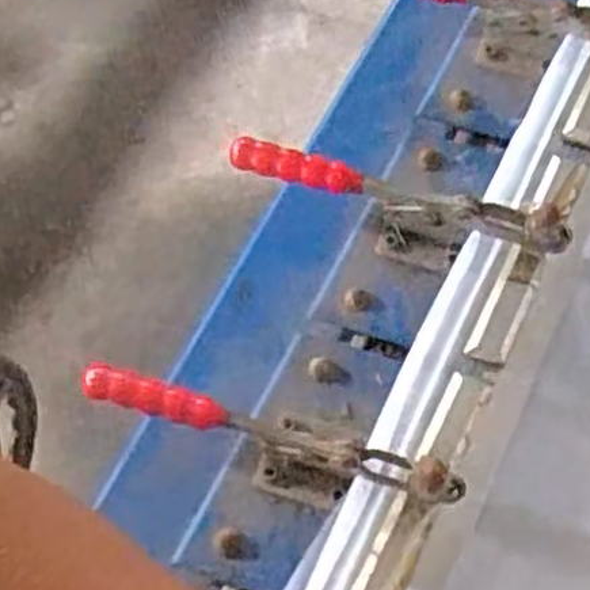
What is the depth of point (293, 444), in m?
0.499
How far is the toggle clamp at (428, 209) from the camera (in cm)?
58.3
